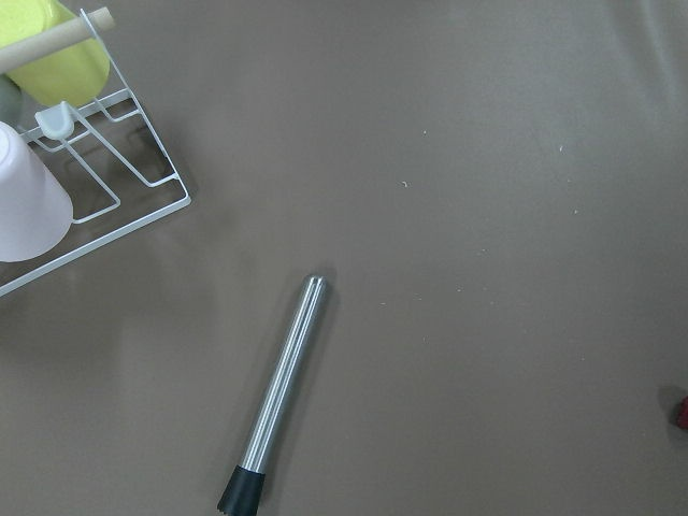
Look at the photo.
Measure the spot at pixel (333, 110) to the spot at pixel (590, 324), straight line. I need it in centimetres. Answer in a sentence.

The spot at pixel (333, 110) and the spot at pixel (590, 324) sit about 33.2 centimetres from each other.

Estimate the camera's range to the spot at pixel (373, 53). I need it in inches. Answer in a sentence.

The z-distance from the camera to the spot at pixel (373, 53) is 21.3 inches.

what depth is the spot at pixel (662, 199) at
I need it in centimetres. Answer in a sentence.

Relative to the camera, the spot at pixel (662, 199) sits at a depth of 52.8 centimetres.

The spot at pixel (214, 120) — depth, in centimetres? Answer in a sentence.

The estimated depth of the spot at pixel (214, 120) from the camera is 50.1 centimetres.

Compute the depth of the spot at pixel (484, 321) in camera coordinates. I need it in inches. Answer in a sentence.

The spot at pixel (484, 321) is at a depth of 18.6 inches.

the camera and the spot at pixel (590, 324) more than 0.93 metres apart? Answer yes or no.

no

